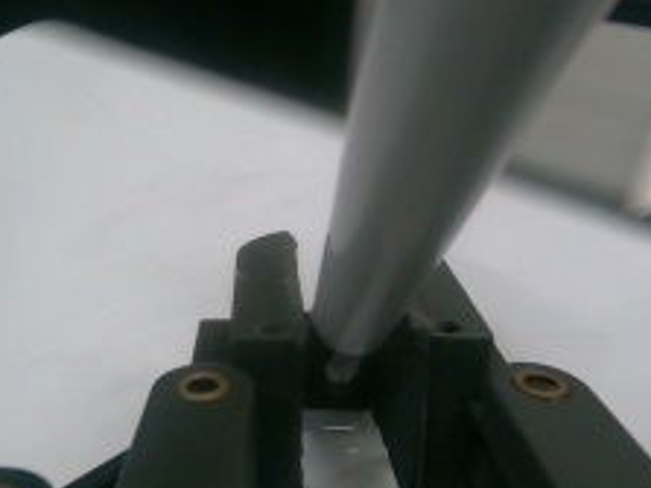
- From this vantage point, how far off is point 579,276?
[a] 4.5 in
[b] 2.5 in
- [a] 4.5 in
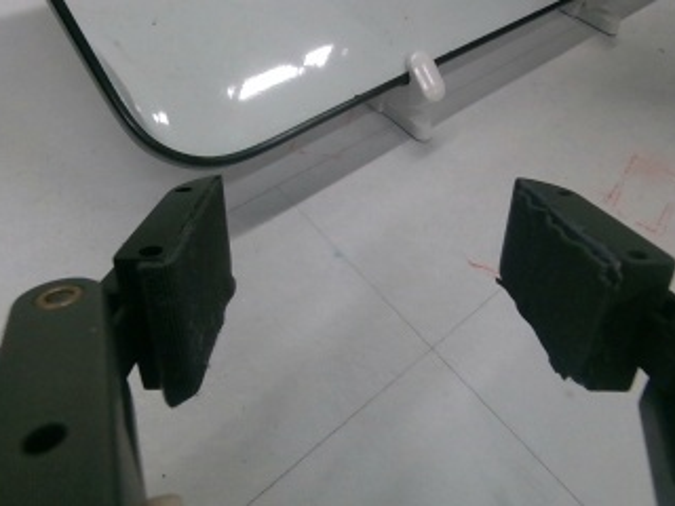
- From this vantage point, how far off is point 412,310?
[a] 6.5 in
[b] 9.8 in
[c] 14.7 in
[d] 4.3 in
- [a] 6.5 in
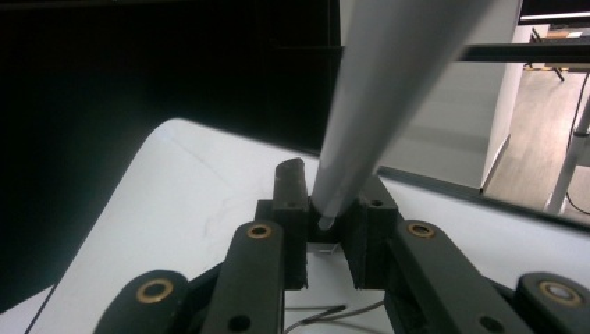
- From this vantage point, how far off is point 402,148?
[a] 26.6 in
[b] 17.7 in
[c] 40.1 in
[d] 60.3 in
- [d] 60.3 in
